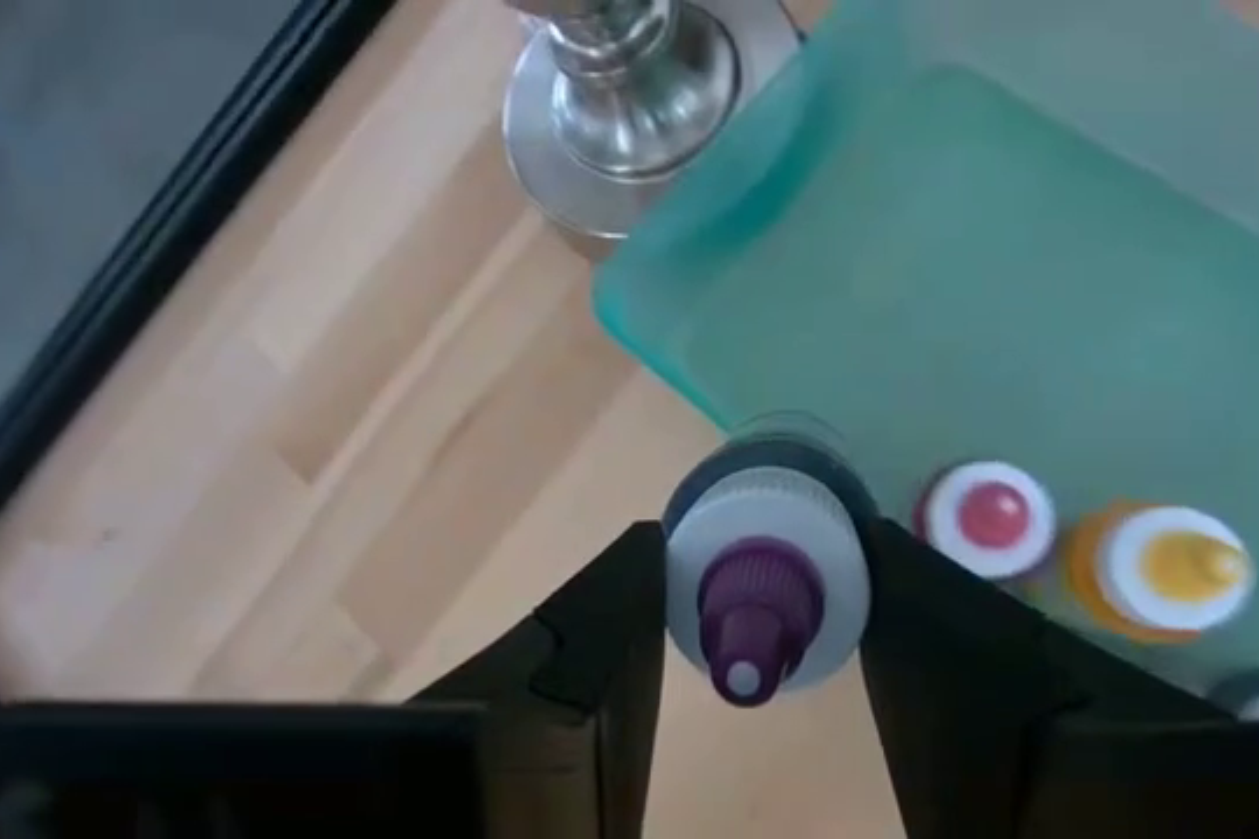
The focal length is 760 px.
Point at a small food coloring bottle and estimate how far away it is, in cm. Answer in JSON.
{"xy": [765, 581], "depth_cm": 8.5}
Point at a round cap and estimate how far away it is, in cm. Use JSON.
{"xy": [688, 572], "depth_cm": 9.2}
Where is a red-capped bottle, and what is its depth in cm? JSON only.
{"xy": [987, 518], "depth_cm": 17.8}
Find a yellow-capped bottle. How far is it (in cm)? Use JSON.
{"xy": [1164, 572], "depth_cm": 16.8}
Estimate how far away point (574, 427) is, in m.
0.319
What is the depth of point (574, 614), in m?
0.075
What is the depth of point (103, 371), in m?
0.391
